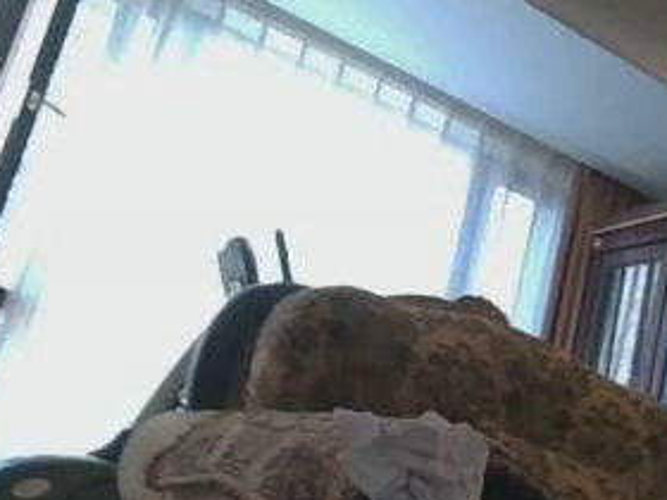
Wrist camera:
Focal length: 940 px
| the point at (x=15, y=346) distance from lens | 3.1 m |
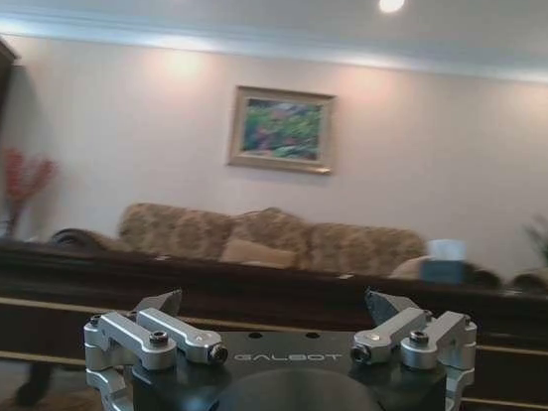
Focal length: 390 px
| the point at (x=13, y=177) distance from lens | 2.6 m |
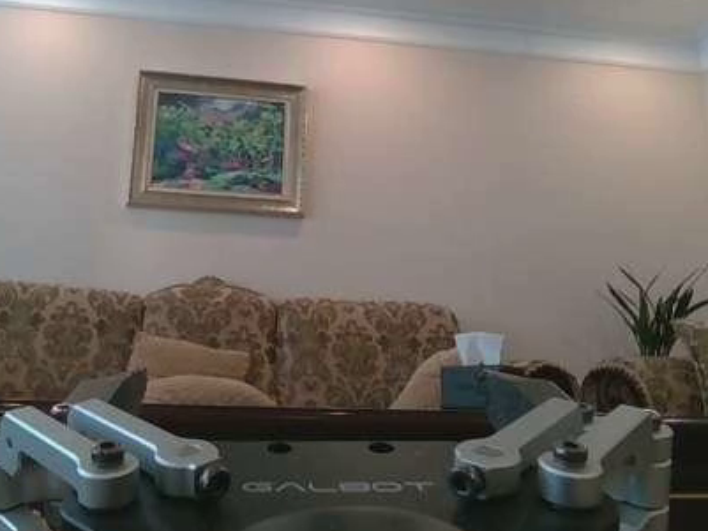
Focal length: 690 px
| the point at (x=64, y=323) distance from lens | 2.5 m |
